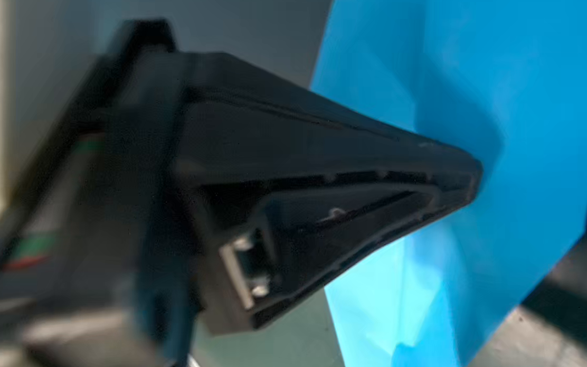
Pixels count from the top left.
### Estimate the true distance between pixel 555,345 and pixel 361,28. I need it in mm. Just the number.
113

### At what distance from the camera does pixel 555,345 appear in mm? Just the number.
95

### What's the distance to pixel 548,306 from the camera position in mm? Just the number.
94

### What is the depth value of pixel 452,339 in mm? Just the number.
119

